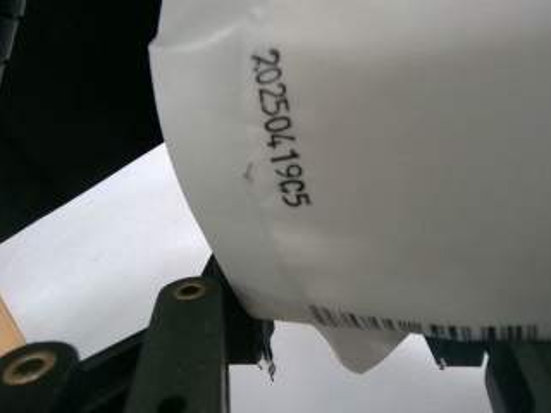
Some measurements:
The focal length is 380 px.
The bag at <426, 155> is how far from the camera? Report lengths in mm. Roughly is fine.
51
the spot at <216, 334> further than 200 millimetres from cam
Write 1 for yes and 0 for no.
0
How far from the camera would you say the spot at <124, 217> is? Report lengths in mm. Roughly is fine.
344
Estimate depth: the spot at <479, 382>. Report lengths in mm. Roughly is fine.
151
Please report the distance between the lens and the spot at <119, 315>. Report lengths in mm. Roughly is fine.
251
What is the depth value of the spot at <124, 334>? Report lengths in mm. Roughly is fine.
237
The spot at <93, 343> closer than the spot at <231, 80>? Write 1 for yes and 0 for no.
0
